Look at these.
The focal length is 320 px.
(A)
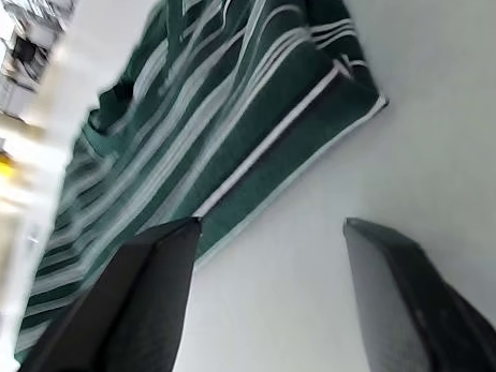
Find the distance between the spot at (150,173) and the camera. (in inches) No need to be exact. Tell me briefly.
The camera is 8 inches from the spot at (150,173).
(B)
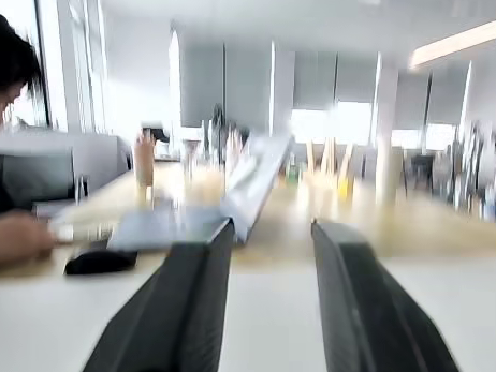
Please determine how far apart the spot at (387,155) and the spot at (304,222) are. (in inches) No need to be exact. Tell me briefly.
My estimate is 19 inches.
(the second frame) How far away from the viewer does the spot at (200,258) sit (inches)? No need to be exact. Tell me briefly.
The depth is 3 inches.
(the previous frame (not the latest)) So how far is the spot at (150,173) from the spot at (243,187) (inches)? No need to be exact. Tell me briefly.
It's about 4 inches.
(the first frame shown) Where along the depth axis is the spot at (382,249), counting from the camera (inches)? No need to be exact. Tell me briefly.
Maybe 3 inches.
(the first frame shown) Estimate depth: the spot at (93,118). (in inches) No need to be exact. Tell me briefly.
The spot at (93,118) sits about 12 inches away.
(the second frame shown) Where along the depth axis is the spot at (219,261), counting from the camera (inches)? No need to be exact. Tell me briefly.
Its depth is about 3 inches.
